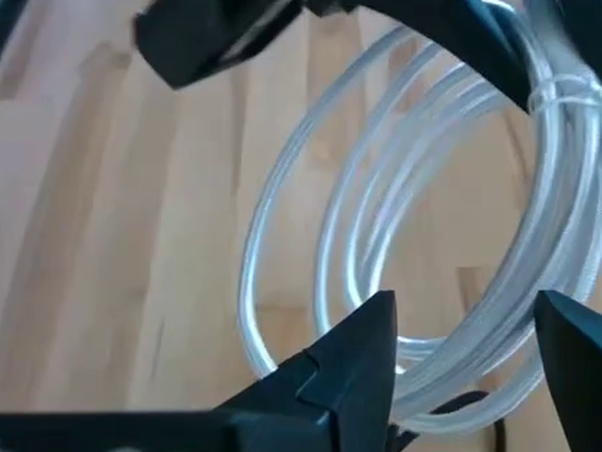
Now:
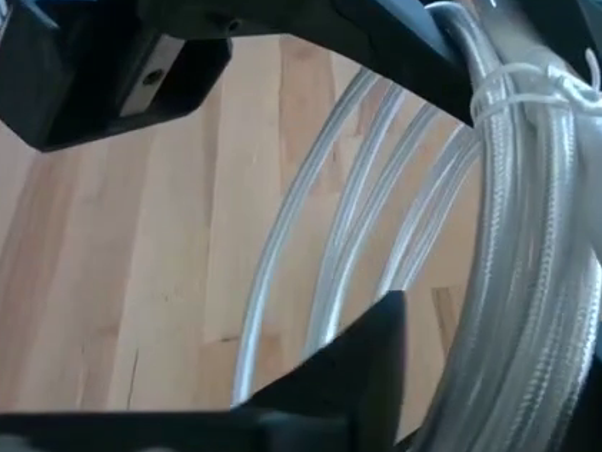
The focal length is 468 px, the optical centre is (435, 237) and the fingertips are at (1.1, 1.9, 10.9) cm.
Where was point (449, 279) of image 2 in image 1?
[475, 258]
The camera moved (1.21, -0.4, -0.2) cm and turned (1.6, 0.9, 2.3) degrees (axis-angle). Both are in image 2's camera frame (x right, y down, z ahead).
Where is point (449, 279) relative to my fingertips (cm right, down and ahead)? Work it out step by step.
Match in image 1: (475, 258)
Lens distortion: small
Without the rotation = (475, 258) rotated by (-1.6, -0.9, -2.3) degrees = (469, 270)
Parallax in x = 469 - 449 = 20 px
Pixels from centre = 469 - 435 = 34 px
Depth = (focal length * move right - pixels from centre * move ahead) / parallax = (468 * 1.21 - 34 * (-0.2)) / 20 = (566.28 - (-6.8)) / 20 = 573.08 / 20 = 28.7 cm
Right of the camera = (x - centre x) * depth / focal length = (449 - 435) * 28.7 / 468 = 0.9 cm
Down from the camera = (y - centre y) * depth / focal length = (279 - 237) * 28.7 / 468 = 2.6 cm
Offset = (right, down, depth) - fingertips = (0.9, 2.6, 28.7) - (1.1, 1.9, 10.9) = (-0.2, 0.7, 17.8) cm
Between the fingers? no
